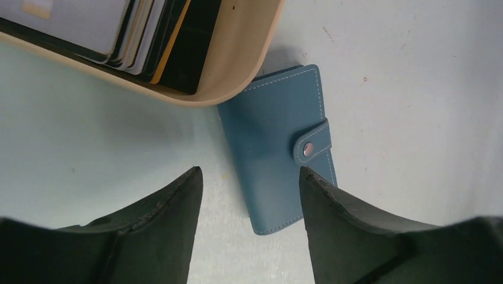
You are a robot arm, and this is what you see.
The side offset from the fingertips to the credit cards at pixel (89, 23) works out to 0.066 m to the left.
Projected onto the approach axis, the distance from the fingertips to the tan tray at pixel (237, 77) comes to 0.029 m.
The lateral shift required before the jaws line up with the tan tray at pixel (237, 77) is 0.006 m to the left.
The distance separating the card holder at pixel (273, 154) from the fingertips is 0.026 m.
